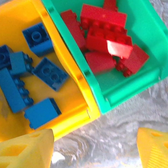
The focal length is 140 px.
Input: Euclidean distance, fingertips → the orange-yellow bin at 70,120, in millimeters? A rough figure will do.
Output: Approximately 100 millimeters.
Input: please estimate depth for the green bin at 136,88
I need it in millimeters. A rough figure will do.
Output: Approximately 203 millimeters.
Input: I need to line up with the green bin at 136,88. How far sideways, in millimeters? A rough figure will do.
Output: Right 62 millimeters.
